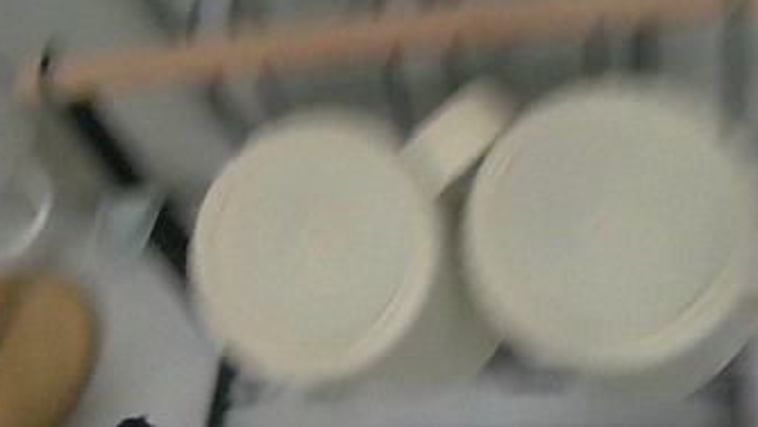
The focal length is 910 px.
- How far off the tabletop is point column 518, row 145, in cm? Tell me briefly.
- It's 16.2cm up.
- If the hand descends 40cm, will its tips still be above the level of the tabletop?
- Nope
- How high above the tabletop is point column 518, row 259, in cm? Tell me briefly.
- Its height is 14.8cm.
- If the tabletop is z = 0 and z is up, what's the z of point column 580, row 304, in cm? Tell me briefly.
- Its height is 14.4cm.
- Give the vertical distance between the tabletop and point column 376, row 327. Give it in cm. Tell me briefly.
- Its height is 14.7cm.
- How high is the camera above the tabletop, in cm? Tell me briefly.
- It's 33.1cm up.
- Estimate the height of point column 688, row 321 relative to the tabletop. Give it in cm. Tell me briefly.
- It's 14.9cm up.
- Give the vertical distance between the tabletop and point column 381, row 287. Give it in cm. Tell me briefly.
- It's 15.0cm up.
